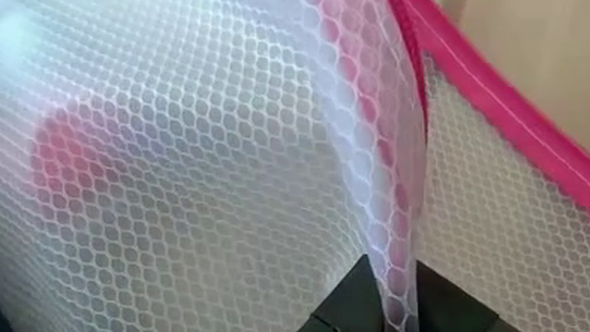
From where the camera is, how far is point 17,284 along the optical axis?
0.184m

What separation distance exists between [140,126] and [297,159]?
0.200ft

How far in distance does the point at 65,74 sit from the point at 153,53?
3.6cm

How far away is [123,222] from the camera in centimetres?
18.3

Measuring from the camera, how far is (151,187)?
185mm

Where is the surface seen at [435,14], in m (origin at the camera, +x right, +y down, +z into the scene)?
(0.059, -0.064, 0.203)

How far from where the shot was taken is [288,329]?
0.167 metres

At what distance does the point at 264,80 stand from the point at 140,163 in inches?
2.19

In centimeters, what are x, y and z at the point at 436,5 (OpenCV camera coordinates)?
(6.1, -6.9, 20.6)

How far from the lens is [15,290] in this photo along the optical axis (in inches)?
7.24

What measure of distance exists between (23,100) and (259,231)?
0.348ft

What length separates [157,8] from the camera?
199 millimetres

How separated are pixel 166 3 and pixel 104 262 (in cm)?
10.2

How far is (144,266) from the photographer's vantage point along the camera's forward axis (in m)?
0.178

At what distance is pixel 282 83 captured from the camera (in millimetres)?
179

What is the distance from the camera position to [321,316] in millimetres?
73

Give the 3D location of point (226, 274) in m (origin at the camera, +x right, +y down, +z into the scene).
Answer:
(-0.024, 0.039, 0.176)

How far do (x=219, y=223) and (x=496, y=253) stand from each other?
10.2 cm
